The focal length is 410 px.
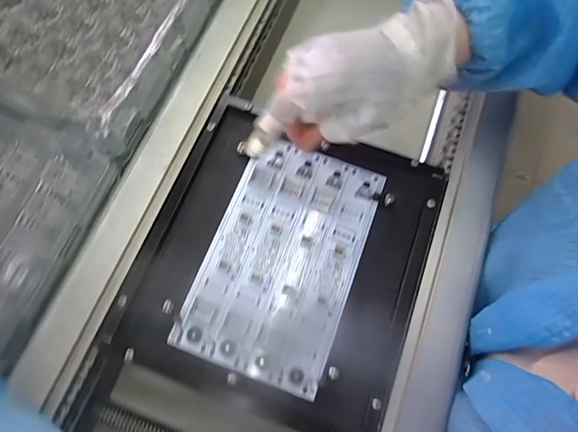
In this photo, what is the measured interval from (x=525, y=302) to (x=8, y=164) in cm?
41.1

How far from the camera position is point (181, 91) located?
40.3 cm

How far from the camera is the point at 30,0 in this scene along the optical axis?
1.255 ft

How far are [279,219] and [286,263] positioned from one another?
0.042 m

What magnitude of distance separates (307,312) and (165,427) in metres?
0.183

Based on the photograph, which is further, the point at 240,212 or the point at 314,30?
the point at 314,30

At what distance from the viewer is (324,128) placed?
1.046 feet

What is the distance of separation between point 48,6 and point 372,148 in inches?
13.24

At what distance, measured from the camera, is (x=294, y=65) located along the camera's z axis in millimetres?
306

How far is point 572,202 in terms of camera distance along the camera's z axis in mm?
292

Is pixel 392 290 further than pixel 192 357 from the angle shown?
Yes

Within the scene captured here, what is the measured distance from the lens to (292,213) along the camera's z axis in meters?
0.379

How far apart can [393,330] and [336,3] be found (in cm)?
46.8

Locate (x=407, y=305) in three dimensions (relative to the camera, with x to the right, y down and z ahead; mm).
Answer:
(110, 83, 378)

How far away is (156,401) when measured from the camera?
1.313 ft

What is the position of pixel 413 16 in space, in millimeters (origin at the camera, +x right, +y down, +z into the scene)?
(92, -148, 300)

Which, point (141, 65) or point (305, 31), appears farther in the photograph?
point (305, 31)

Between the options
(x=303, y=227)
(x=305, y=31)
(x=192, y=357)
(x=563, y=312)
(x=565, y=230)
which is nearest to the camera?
(x=563, y=312)

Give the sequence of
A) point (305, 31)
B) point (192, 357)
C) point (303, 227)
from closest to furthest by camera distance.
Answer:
point (192, 357) → point (303, 227) → point (305, 31)

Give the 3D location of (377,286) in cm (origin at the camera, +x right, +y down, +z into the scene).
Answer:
(8.4, 6.7, 38.4)

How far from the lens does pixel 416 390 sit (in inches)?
13.65

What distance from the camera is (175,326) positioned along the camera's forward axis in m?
0.343

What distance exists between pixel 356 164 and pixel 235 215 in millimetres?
128
